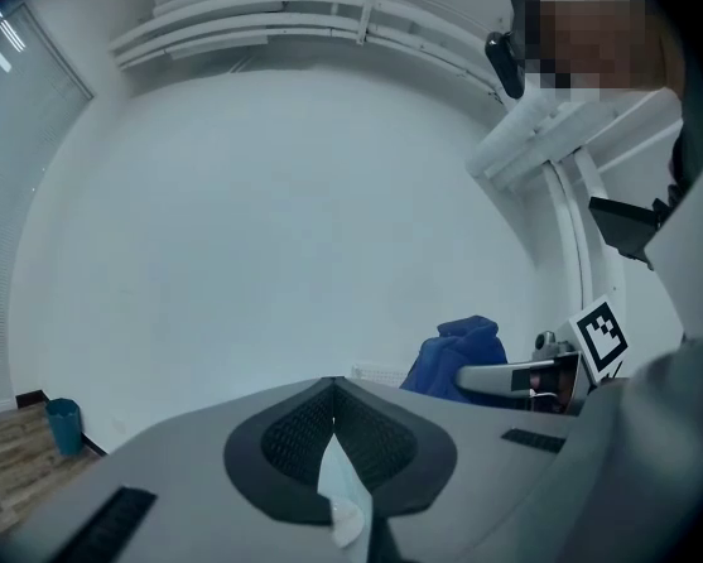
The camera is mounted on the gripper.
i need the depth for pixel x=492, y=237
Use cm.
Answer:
86.8 cm
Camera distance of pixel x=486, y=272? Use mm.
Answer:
825 mm
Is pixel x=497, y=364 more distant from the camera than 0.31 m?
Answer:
No
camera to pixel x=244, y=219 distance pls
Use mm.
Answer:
641 mm
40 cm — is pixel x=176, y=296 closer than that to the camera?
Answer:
No
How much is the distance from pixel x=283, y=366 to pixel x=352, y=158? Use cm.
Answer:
89.8 cm
